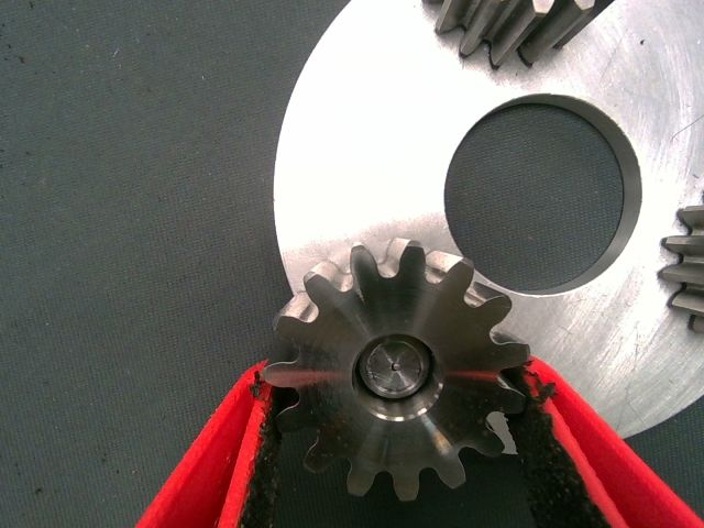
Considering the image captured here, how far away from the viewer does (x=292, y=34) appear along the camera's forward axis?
0.355ft

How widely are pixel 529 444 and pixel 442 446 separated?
0.016m

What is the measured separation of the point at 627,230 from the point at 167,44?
12.9 cm

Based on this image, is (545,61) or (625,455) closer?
(625,455)

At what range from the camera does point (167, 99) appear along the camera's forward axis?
0.110 meters

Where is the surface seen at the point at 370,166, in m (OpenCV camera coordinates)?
(0.003, -0.022, 0.104)

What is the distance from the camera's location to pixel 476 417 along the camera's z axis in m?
0.079

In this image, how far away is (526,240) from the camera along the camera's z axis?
0.113 meters

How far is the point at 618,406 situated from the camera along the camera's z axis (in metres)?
0.111

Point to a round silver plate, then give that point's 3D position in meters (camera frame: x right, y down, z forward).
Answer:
(363, 165), at (0.001, -0.023, 0.104)

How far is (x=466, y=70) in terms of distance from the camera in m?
0.102

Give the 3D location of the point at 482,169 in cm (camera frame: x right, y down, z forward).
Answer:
(3.2, -2.3, 11.0)

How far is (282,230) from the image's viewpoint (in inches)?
4.15

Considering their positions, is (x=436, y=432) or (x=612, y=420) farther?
(x=612, y=420)

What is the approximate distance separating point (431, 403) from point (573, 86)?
83 mm

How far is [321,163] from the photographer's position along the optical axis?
0.341 feet

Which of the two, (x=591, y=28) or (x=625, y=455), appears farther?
(x=591, y=28)

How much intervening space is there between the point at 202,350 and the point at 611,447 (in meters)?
0.096

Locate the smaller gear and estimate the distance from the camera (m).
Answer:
(399, 408), 0.080 m
